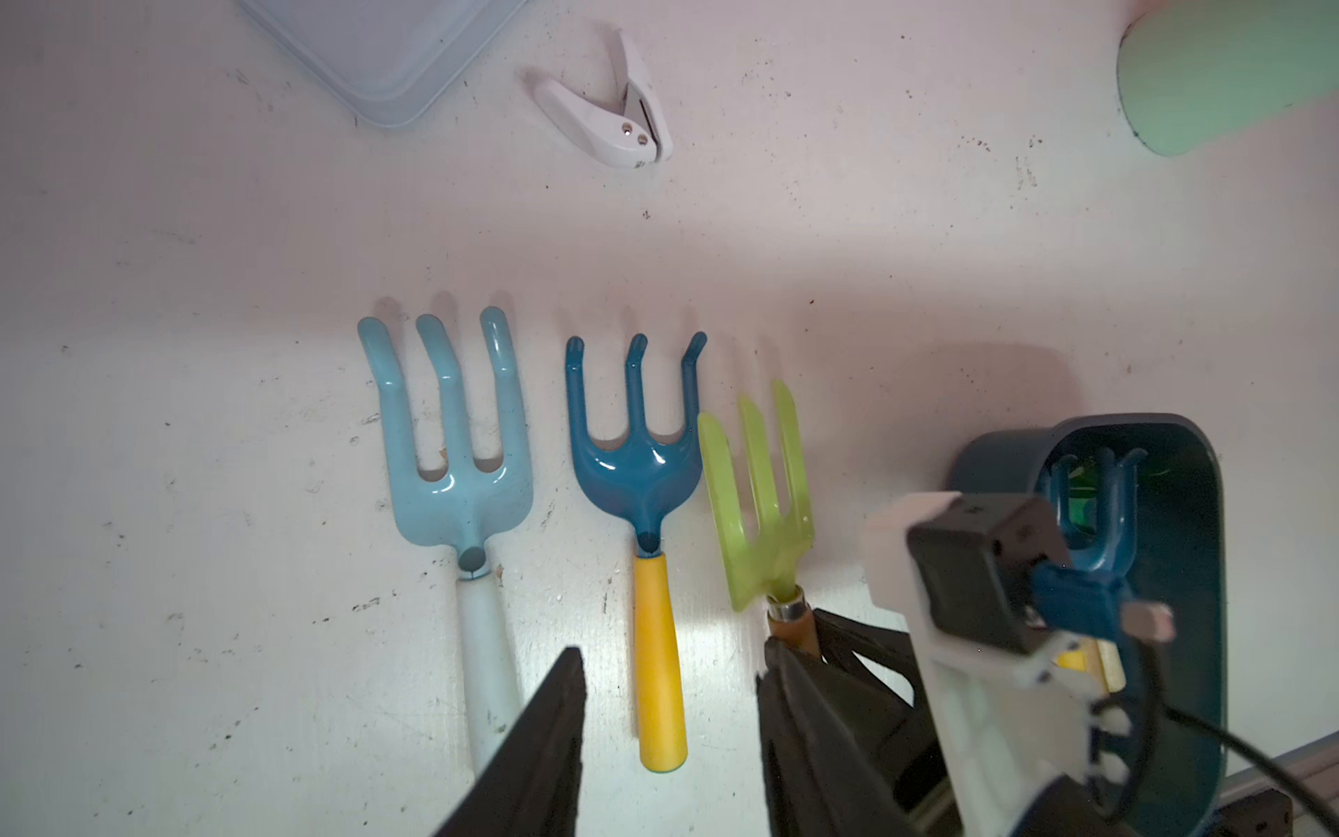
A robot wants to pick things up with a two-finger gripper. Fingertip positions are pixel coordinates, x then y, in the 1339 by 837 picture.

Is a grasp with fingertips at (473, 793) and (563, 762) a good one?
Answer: No

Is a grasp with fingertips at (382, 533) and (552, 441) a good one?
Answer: Yes

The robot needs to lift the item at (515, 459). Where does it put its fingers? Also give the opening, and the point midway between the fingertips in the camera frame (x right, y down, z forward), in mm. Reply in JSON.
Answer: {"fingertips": [[371, 522], [554, 457]], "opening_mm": 88, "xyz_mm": [-101, 36, 231]}

